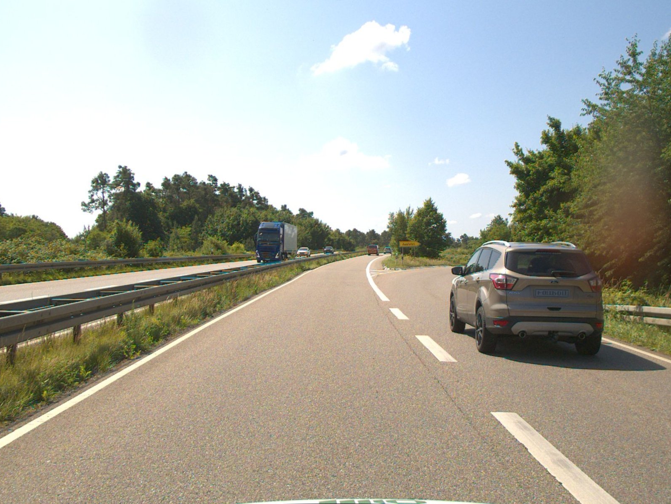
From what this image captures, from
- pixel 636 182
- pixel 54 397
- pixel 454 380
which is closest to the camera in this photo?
pixel 54 397

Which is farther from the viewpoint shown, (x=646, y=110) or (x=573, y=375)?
(x=646, y=110)

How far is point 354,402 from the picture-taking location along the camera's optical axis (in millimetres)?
6912

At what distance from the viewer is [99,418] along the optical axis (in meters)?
6.20

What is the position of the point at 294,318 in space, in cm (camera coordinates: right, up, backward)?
(-94, -143, -1545)

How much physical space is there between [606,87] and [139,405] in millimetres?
23186

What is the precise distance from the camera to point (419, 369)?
903cm

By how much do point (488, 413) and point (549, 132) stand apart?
2799 centimetres

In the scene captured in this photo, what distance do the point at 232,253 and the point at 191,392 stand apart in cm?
6692

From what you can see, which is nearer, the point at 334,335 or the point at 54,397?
the point at 54,397

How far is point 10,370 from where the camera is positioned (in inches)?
282

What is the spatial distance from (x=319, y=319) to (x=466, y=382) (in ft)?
23.8

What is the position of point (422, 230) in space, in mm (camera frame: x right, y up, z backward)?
(9476, 2179, -73221)

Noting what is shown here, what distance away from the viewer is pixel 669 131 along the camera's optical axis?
79.6 ft

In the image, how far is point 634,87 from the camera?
23436mm

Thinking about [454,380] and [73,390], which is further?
[454,380]

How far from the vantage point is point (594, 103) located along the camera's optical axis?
1065 inches

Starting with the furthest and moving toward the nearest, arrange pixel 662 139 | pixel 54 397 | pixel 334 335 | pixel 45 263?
pixel 45 263 > pixel 662 139 > pixel 334 335 > pixel 54 397

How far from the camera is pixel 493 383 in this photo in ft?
26.8

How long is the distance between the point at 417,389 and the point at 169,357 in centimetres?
394

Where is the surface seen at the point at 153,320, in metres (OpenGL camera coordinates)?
(-3.41, -1.23, -12.73)

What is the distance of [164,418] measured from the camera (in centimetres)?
623

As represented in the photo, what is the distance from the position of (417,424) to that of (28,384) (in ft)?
12.8
